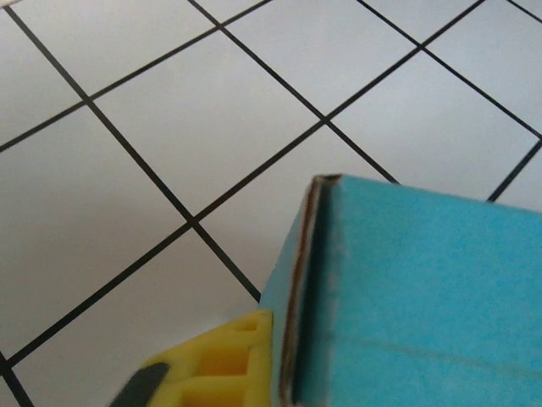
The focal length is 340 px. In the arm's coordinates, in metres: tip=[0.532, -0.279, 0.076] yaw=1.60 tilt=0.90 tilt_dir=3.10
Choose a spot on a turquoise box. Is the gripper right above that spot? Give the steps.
Turquoise box: pixel (401, 292)
Going straight down, the gripper lands at: (261, 340)
Offset right in the image: about 0.020 m
Offset up in the image: about 0.003 m
Image right, in the arm's axes = (cos(yaw), sin(yaw)) = (cos(1.60), sin(1.60)) = (-0.029, 1.000)
Image up, in the arm's axes = (-sin(yaw), cos(yaw)) = (-1.000, -0.029)
Move = offset right * image right + offset up * image up = 0.020 * (-0.029, 1.000) + 0.003 * (-1.000, -0.029) = (-0.004, 0.020) m
Target = tip + move = (0.532, -0.279) + (-0.004, 0.020) = (0.528, -0.259) m
Length of the move = sqrt((-0.004)^2 + 0.020^2) = 0.02040 m
Lined up (within 0.02 m)? 0.02040 >= 0.02, so no
